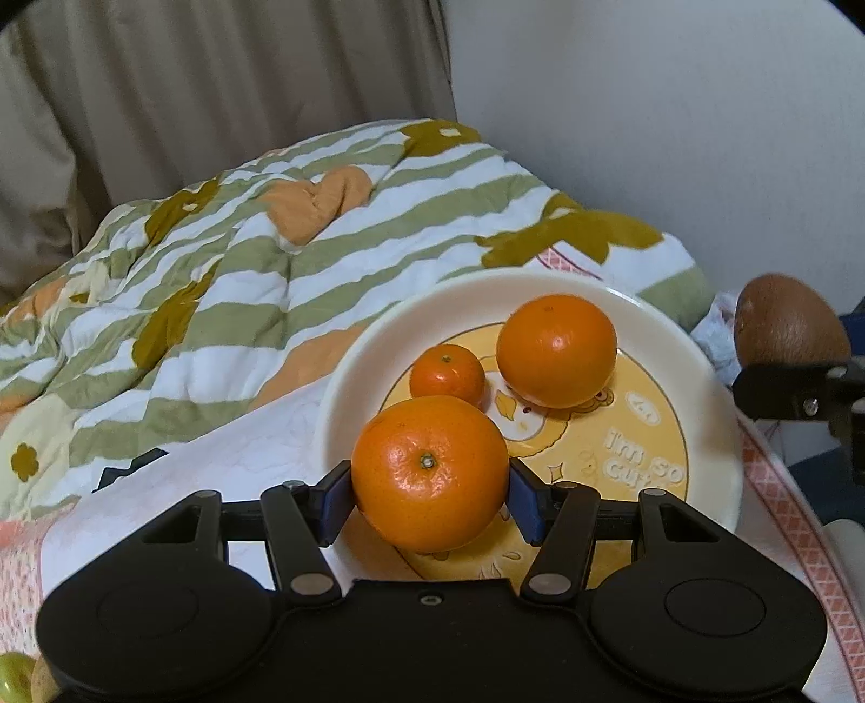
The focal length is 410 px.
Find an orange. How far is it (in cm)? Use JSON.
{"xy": [431, 459], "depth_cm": 12.5}
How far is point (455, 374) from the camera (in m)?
0.188
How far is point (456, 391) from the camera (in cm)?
18.7
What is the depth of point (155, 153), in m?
0.850
